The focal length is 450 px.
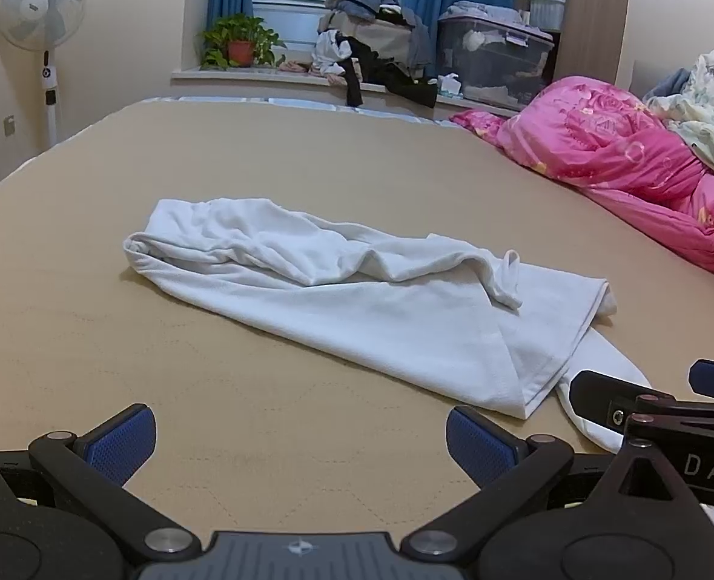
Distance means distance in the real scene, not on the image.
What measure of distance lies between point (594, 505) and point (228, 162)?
0.82 meters

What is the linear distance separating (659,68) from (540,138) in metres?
0.98

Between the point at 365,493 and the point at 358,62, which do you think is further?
the point at 358,62

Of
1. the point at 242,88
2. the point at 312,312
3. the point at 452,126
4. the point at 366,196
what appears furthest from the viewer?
the point at 242,88

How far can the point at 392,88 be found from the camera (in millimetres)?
1971

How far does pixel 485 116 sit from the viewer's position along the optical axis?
156.0 cm

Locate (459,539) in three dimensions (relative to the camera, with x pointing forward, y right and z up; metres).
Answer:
(0.063, 0.017, -0.039)

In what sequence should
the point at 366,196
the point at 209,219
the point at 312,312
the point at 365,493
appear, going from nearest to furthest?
the point at 365,493
the point at 312,312
the point at 209,219
the point at 366,196

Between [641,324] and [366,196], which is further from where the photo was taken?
[366,196]

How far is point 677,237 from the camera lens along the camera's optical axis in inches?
34.09

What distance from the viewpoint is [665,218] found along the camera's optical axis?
88.6cm

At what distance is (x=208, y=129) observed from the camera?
100.1 centimetres

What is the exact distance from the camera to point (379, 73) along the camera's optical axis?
1969 millimetres

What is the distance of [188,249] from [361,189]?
1.316 ft

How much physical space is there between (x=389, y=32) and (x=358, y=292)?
2071mm

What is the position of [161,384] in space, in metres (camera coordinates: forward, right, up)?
(0.310, -0.144, -0.070)

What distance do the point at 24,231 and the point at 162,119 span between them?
70.7cm

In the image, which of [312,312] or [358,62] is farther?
[358,62]

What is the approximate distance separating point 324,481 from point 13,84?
2.12m

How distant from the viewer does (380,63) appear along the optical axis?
1966 millimetres

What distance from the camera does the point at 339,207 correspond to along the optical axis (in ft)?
2.21

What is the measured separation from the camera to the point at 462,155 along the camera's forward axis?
115.5cm

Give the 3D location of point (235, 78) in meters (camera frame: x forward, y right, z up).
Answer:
(1.855, -0.528, 0.969)
